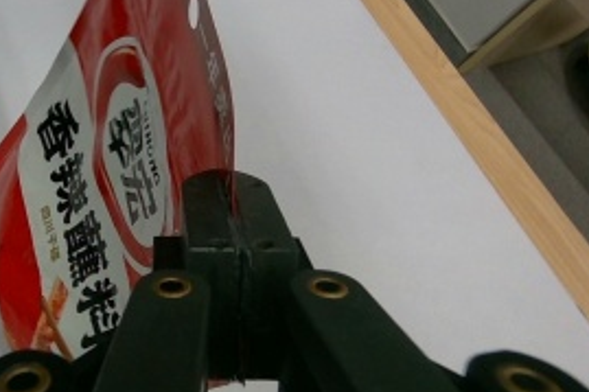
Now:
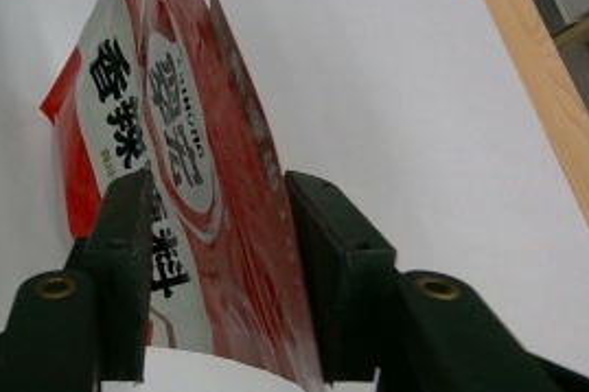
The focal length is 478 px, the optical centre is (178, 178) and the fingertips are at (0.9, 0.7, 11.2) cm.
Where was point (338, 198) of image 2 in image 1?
[263, 197]
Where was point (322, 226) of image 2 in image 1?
[236, 227]
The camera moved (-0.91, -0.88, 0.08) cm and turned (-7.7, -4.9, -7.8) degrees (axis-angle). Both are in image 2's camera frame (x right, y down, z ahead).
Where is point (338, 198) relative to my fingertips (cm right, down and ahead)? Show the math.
Same point in image 1: (263, 197)
Lens distortion: small
Without the rotation = (263, 197) rotated by (7.7, 4.9, 7.8) degrees = (307, 147)
Shift in y = 147 − 198 = -51 px
Pixels from centre = 147 − 178 = -31 px
Depth = (focal length × move down − pixels from centre × move ahead) ÷ shift = (478 × (-0.88) − (-31) × 0.08) ÷ (-51) = (-420.64 − (-2.48)) ÷ (-51) = -418.16 ÷ (-51) = 8.2 cm
Right of the camera = (x − centre x) × depth ÷ focal length = (338 − 178) × 8.2 ÷ 478 = 2.7 cm
Down from the camera = (y − centre y) × depth ÷ focal length = (198 − 178) × 8.2 ÷ 478 = 0.3 cm
Offset = (right, down, depth) − fingertips = (2.7, 0.3, 8.2) − (0.9, 0.7, 11.2) = (1.8, -0.4, -3.0) cm
Would closing now pinch that exact spot? maybe
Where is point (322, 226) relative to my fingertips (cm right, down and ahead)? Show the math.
Same point in image 1: (236, 227)
Lens distortion: small
Without the rotation = (236, 227) rotated by (7.7, 4.9, 7.8) degrees = (275, 173)
Shift in y = 173 − 226 = -53 px
Pixels from centre = 173 − 178 = -5 px
Depth = (focal length × move down − pixels from centre × move ahead) ÷ shift = (478 × (-0.88) − (-5) × 0.08) ÷ (-53) = (-420.64 − (-0.4)) ÷ (-53) = -420.24 ÷ (-53) = 7.9 cm
Right of the camera = (x − centre x) × depth ÷ focal length = (322 − 178) × 7.9 ÷ 478 = 2.4 cm
Down from the camera = (y − centre y) × depth ÷ focal length = (226 − 178) × 7.9 ÷ 478 = 0.8 cm
Offset = (right, down, depth) − fingertips = (2.4, 0.8, 7.9) − (0.9, 0.7, 11.2) = (1.5, 0.1, -3.3) cm
Would closing now pinch that exact spot? maybe
